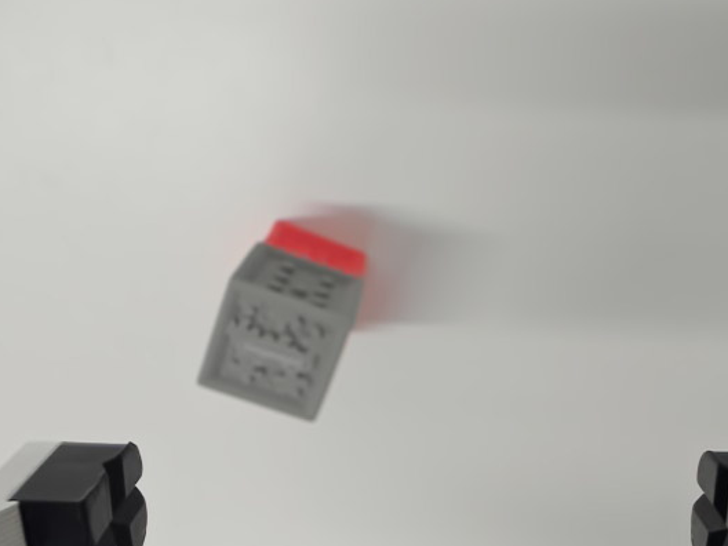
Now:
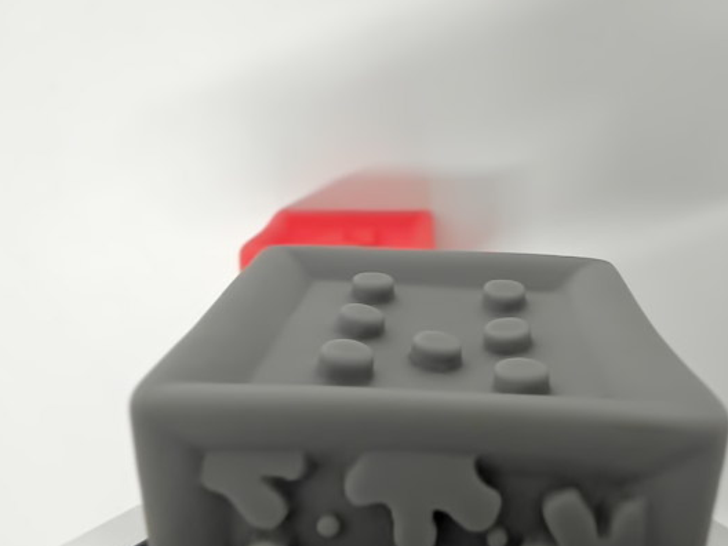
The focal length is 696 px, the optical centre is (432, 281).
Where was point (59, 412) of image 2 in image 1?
[92, 286]
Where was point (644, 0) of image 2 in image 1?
[521, 193]
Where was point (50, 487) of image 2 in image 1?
[64, 328]
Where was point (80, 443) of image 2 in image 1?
[97, 309]
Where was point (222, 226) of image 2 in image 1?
[241, 218]
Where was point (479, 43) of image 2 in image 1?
[426, 179]
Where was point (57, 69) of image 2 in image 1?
[181, 95]
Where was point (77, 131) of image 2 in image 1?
[178, 133]
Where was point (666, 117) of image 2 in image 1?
[511, 257]
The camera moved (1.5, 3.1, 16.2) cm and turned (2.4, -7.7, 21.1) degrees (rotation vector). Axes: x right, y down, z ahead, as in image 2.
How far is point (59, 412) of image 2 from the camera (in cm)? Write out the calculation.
Same point in image 1: (92, 286)
Lens distortion: small
Corrected for the turn = (92, 286) rotated by (-2.4, 7.7, -21.1) degrees = (226, 413)
Disparity in x = 226 − 59 = 167 px
Pixels from centre = 226 − 432 = -206 px
Depth = (focal length × move right − pixels from centre × move ahead) ÷ disparity = (696 × 1.5 − (-206) × 16.2) ÷ 167 = (1044 − (-3337.2)) ÷ 167 = 4381.2 ÷ 167 = 26.2 cm
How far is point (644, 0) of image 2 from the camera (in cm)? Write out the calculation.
Same point in image 1: (521, 193)
Lens distortion: small
Corrected for the turn = (521, 193) rotated by (-2.4, 7.7, -21.1) degrees = (582, 176)
Disparity in y = 176 − 0 = 176 px
Pixels from centre = 176 − 281 = -105 px
Depth = (focal length × move down − pixels from centre × move ahead) ÷ disparity = (696 × 3.1 − (-105) × 16.2) ÷ 176 = (2157.6 − (-1701)) ÷ 176 = 3858.6 ÷ 176 = 21.9 cm
